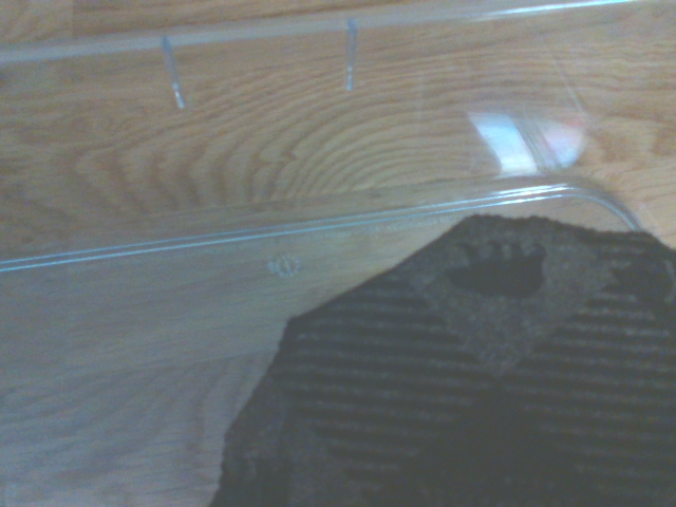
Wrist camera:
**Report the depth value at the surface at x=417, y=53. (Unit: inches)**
9.3 inches

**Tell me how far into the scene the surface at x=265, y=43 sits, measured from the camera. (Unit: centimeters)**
23.4 centimeters

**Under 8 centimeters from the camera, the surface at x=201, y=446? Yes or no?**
No

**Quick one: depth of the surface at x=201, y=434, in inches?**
7.1 inches

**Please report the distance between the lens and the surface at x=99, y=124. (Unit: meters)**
0.217 meters

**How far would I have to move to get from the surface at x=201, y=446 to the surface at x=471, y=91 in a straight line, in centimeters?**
14.9 centimeters

